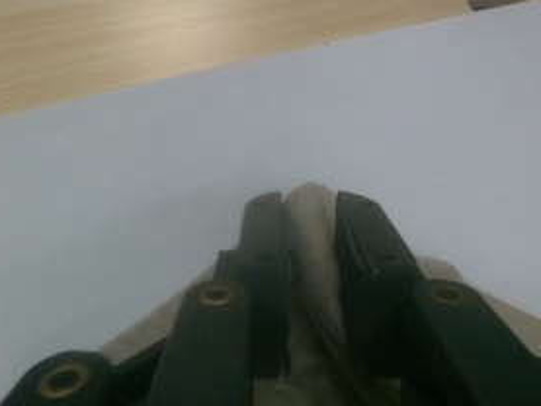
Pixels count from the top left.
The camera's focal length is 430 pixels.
> quick check: the beige cloth near (313, 252) or the spot at pixel (137, 235) closer to cam? Reply in plain English.
Of the beige cloth near (313, 252) and the spot at pixel (137, 235), the shallower in depth is the beige cloth near (313, 252).
> Tell me how far it is between the spot at pixel (137, 235) and the beige cloth near (313, 252). (Unit: mm) Reply in plain English.
A straight line from the spot at pixel (137, 235) to the beige cloth near (313, 252) would be 61 millimetres long.
> the spot at pixel (32, 151) further than 210 millimetres from cam
no
> What's the depth of the spot at pixel (305, 364) in this frame? (Unit: mm) Reply in plain English.
From where the picture was taken, the spot at pixel (305, 364) is about 95 millimetres away.
> Does the spot at pixel (301, 67) fall at a range of less than 80 millimetres from the camera?
no
> Compute the norm of the vector from the spot at pixel (32, 151) to the spot at pixel (305, 364). (Unit: mm) Reply in plain English.
The direct distance between the spot at pixel (32, 151) and the spot at pixel (305, 364) works out to 114 millimetres.
> The spot at pixel (0, 53) from the spot at pixel (456, 289), distance? (Unit: mm) Reply in plain English.
The spot at pixel (0, 53) and the spot at pixel (456, 289) are 211 millimetres apart.
